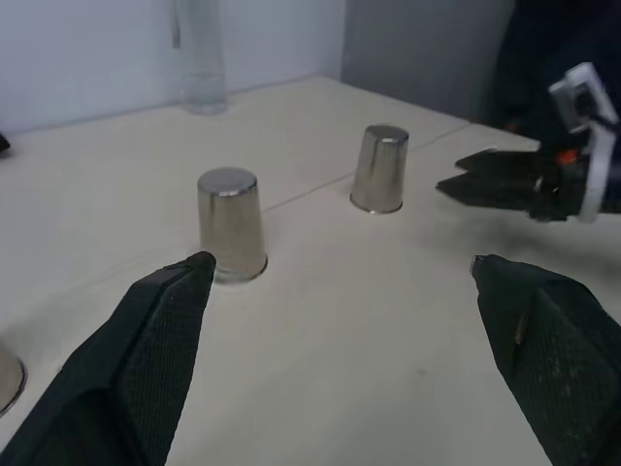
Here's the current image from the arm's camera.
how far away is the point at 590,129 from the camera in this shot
253 mm
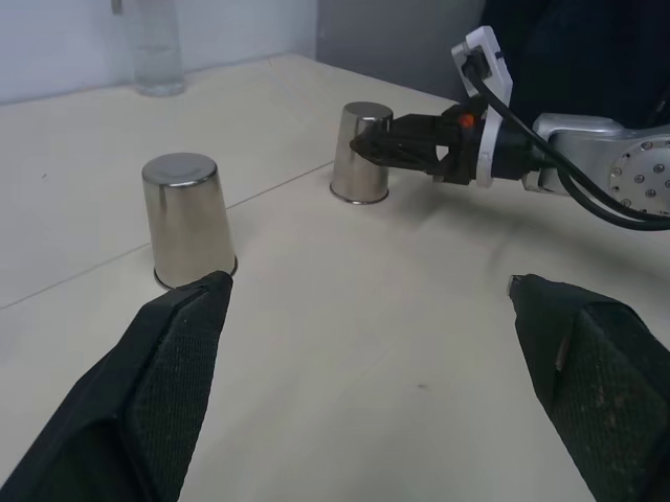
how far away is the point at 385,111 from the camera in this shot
347 mm
